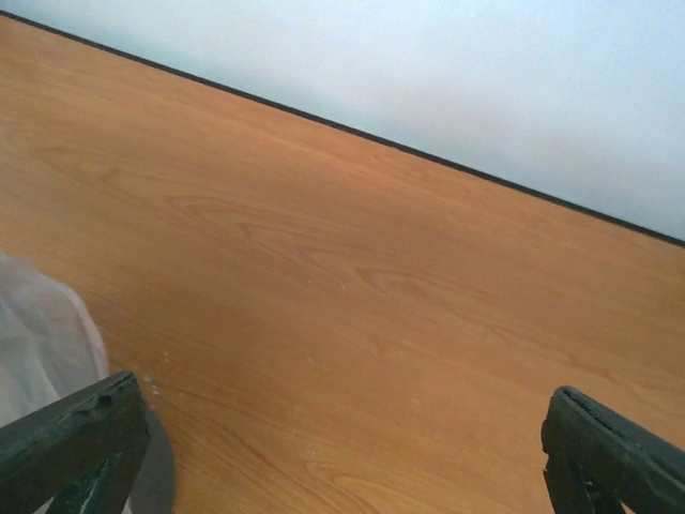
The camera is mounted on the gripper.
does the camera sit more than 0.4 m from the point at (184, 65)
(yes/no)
yes
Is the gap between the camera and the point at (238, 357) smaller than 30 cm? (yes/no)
no
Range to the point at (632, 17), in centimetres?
36.6 cm
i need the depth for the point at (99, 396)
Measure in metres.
0.080 m
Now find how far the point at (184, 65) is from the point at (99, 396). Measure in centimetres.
66.3 cm
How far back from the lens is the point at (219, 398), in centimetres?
37.7 cm
